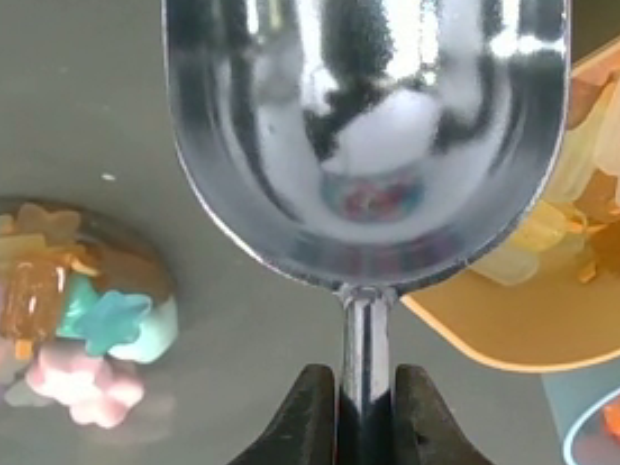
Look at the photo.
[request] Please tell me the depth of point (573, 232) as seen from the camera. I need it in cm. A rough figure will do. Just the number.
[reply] 25
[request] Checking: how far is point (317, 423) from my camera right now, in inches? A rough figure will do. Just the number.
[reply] 5
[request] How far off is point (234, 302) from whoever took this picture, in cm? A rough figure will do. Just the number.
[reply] 28
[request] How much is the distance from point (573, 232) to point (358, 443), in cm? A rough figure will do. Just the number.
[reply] 15
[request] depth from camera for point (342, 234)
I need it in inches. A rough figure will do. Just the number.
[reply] 5
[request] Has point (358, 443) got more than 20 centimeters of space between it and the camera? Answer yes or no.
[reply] No.
